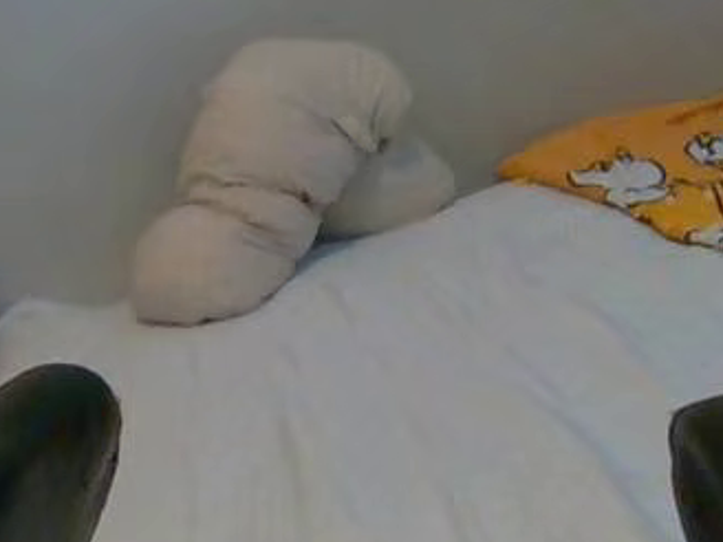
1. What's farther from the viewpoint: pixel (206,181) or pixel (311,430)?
Pixel (206,181)
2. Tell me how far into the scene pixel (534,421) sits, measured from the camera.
About 642mm
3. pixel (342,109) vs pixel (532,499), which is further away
Pixel (342,109)
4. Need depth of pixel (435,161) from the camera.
About 1180mm
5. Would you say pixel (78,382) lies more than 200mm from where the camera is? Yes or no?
No
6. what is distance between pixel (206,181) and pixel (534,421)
About 529mm
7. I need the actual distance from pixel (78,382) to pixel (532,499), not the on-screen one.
About 498mm
